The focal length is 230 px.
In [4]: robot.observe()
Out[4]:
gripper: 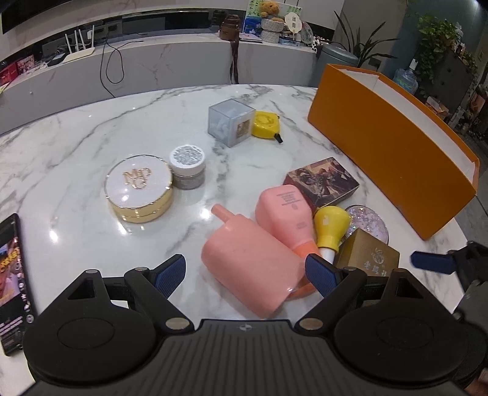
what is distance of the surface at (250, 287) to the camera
15.2 cm.

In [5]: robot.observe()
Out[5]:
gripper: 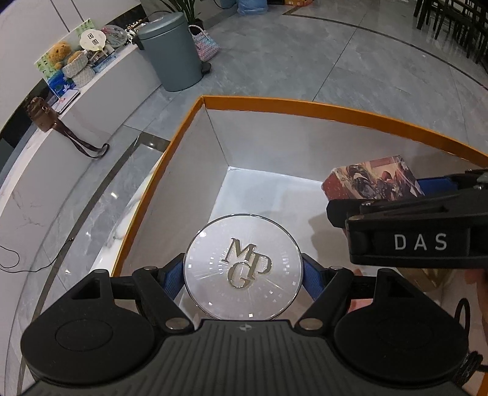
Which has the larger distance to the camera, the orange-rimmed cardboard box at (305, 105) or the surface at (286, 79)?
The surface at (286, 79).

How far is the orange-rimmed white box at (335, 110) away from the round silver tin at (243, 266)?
13.6 cm.

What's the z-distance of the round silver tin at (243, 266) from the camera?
12.3 cm.

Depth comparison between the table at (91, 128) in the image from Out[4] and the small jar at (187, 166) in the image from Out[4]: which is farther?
The table.

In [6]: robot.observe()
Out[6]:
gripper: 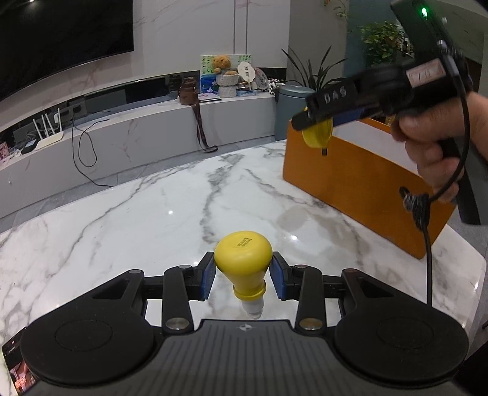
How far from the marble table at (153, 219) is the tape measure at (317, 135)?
26.0 cm.

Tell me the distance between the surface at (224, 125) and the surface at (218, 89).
31.2 cm.

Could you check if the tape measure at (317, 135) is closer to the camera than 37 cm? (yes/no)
Yes.

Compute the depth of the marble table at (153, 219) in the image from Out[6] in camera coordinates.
32.9 cm.

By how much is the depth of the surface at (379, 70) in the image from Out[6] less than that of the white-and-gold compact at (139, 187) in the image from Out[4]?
10.3 cm.

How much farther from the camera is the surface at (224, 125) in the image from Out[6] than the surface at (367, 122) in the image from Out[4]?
110.1 cm.

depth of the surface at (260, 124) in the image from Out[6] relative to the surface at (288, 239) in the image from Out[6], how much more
120.0 cm.

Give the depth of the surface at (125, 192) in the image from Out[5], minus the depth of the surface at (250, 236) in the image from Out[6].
68.5 cm.

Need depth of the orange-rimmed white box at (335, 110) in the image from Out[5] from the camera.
15.9 cm.

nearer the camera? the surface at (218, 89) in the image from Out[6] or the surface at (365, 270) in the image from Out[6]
The surface at (365, 270) in the image from Out[6].

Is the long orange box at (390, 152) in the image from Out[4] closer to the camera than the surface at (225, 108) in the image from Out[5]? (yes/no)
No.

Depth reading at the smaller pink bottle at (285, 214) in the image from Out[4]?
19.9 cm.

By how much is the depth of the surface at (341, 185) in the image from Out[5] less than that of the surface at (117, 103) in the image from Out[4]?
21.0 cm.

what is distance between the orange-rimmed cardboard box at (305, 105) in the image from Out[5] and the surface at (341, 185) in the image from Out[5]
7.4 cm.

